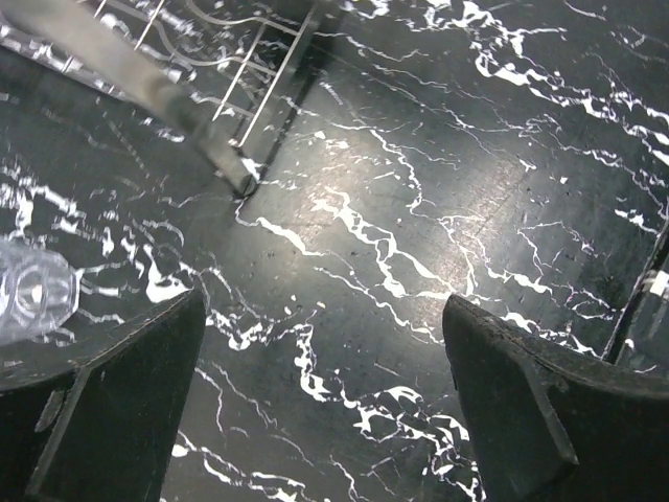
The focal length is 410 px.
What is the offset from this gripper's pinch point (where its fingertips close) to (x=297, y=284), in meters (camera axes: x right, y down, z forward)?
(-0.023, 0.007, 0.197)

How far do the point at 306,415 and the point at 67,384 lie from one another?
289 millimetres

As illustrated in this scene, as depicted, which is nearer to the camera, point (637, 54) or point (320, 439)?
point (320, 439)

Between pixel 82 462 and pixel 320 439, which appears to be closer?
pixel 82 462

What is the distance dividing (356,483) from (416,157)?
0.28 metres

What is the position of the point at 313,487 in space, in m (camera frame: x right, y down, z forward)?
(-0.011, 0.191, 0.332)

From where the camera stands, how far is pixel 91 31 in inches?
6.40

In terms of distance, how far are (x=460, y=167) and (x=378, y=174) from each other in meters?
0.07

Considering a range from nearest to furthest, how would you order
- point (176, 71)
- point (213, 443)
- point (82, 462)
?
point (82, 462) < point (213, 443) < point (176, 71)

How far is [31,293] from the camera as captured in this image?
34.0 centimetres

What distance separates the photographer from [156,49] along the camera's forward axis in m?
0.36

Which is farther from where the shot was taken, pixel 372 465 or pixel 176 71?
pixel 176 71

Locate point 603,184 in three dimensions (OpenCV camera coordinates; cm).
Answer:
(24.5, -6.1, 35.9)

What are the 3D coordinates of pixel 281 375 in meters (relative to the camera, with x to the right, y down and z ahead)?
(-0.037, 0.101, 0.340)

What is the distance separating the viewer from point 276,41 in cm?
36.6

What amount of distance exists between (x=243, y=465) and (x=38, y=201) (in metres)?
0.28

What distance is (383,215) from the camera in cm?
35.3

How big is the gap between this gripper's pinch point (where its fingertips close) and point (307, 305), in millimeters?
198

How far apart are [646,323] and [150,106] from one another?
41.6cm

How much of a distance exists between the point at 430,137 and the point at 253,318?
219mm

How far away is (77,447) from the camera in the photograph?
0.07m

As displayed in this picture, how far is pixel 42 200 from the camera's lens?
0.35 metres

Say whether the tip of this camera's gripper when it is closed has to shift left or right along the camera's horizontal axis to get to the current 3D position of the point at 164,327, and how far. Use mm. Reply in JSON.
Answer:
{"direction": "left", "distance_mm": 43}

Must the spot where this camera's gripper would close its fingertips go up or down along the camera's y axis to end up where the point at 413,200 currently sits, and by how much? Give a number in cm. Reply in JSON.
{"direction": "up", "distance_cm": 6.5}

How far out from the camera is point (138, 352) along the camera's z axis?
0.10 m

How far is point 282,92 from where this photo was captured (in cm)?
36.2

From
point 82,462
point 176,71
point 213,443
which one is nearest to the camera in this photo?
point 82,462
